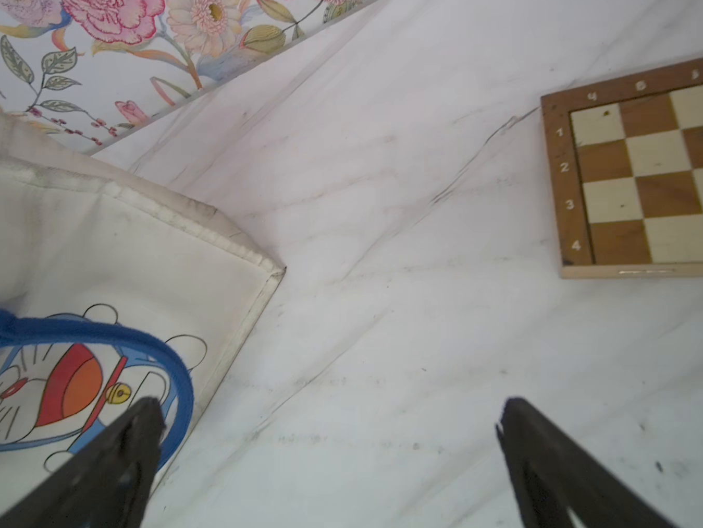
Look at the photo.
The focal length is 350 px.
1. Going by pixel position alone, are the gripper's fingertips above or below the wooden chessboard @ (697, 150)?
Below
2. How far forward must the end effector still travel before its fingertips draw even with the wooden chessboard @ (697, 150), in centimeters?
13.7 centimeters
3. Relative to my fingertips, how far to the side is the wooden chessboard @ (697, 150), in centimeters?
Right: 21.2 centimeters
